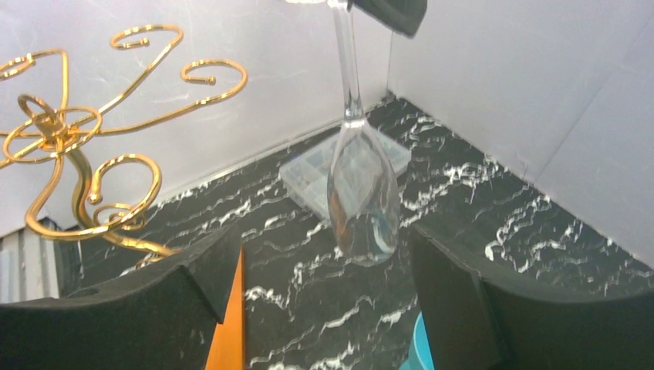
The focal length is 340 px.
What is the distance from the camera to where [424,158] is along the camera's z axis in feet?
2.107

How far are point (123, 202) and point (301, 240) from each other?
36.9 cm

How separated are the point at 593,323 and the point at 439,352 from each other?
69mm

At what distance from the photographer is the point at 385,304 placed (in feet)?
1.493

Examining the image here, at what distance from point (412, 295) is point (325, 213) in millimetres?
178

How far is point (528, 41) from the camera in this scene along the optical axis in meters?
0.501

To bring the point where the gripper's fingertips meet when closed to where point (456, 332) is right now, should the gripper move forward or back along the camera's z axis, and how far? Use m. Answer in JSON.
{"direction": "back", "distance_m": 0.057}

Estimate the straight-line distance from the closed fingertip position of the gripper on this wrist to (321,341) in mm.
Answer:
329

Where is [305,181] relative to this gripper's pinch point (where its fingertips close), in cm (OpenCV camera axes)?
(-2.9, -2.9, 41.3)

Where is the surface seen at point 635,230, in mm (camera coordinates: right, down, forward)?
(448, 62, 481)

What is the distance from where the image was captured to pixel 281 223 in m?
0.551

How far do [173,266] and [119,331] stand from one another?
3.1 cm

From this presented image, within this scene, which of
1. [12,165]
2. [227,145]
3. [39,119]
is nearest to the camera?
[39,119]

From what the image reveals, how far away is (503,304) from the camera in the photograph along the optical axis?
0.069m

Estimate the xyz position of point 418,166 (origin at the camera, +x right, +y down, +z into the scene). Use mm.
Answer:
(170, -42, 628)

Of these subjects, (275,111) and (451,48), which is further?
(275,111)

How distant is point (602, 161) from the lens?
48.2cm

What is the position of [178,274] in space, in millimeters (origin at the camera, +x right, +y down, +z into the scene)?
(-40, 23, 89)

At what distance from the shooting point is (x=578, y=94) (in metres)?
0.473

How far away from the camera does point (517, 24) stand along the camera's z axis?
0.505m

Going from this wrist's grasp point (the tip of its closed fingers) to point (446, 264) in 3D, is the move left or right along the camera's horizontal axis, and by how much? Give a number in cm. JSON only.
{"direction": "right", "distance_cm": 4.3}

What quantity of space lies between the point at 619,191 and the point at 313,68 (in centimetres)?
55.1

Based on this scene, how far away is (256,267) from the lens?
0.500 meters

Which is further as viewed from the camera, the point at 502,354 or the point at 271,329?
the point at 271,329

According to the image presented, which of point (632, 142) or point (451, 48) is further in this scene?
point (451, 48)

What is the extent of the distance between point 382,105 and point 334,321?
500 millimetres

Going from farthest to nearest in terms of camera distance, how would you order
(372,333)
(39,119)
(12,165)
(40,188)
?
(40,188)
(12,165)
(372,333)
(39,119)
